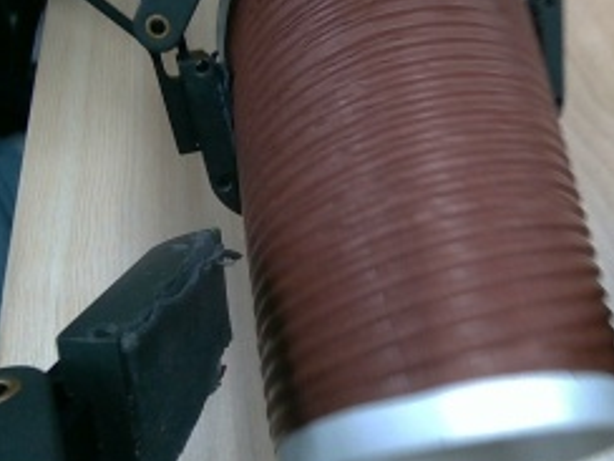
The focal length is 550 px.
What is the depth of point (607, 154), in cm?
22.0
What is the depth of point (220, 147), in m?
0.131
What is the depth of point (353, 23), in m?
0.098
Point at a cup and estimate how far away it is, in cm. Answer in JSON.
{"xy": [403, 205], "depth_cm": 8.6}
